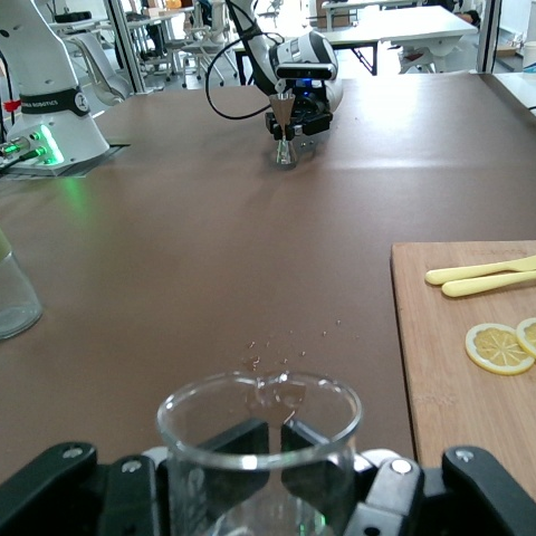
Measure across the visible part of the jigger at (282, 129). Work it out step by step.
Real size: about 12.8 cm
Edges: (281, 93), (284, 164)
Size in pixels = sqrt((284 - 281)^2 + (164 - 93)^2) = 71 px
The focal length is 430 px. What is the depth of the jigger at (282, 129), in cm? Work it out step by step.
Depth = focal length * real size / size in pixels = 430 * 12.8 / 71 = 77.5 cm
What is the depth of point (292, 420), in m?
0.13
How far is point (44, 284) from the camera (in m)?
0.56
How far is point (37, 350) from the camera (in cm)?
45.2
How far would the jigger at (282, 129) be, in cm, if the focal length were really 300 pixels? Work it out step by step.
Depth = focal length * real size / size in pixels = 300 * 12.8 / 71 = 54.1 cm
